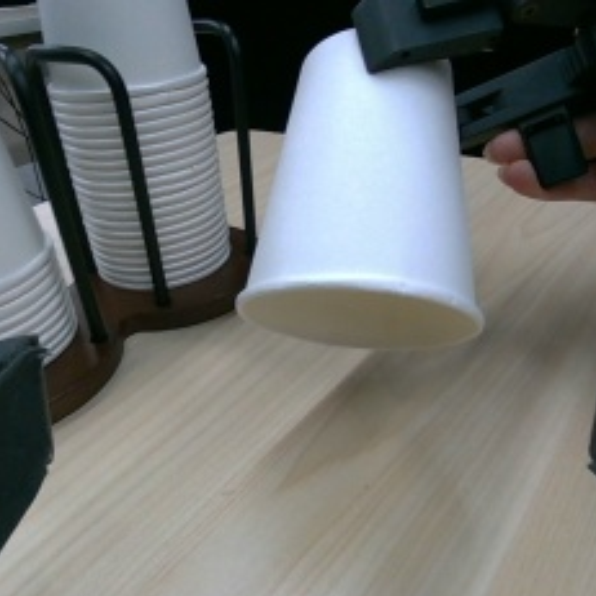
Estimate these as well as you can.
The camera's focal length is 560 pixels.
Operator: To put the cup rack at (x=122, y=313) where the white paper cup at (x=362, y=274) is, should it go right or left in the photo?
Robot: Right
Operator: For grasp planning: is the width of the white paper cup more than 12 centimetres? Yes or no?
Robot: No
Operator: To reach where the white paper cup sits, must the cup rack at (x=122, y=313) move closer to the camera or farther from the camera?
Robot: Closer
